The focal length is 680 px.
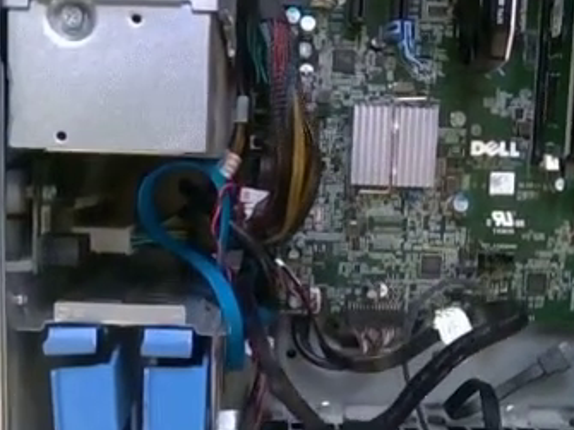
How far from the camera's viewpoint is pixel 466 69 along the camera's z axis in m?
0.355

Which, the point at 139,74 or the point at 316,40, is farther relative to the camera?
the point at 316,40

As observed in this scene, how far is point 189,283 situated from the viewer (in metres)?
0.261

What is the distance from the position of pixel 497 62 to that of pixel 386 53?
72mm

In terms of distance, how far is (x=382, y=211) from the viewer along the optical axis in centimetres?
36.0

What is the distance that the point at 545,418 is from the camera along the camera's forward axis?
1.267ft

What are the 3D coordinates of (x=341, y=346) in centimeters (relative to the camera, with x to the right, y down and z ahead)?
(2.9, 7.1, 36.3)

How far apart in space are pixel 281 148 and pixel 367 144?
8.2 centimetres

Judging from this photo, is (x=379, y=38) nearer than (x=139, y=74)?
No

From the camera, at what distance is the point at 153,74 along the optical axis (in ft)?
0.684

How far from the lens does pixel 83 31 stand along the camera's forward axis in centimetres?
20.8

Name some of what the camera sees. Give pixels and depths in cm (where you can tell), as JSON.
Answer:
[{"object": "silver power supply", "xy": [115, 26], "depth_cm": 20.7}, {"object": "thin blue cable", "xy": [151, 211]}]

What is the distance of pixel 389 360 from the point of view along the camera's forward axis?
14.20 inches

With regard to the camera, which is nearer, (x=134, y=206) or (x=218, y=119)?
(x=218, y=119)

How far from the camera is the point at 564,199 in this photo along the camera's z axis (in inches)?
14.35

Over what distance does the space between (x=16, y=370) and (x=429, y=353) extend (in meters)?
0.227

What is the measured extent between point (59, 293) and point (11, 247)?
25 mm

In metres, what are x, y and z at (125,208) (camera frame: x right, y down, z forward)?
(-0.069, -0.003, 0.288)
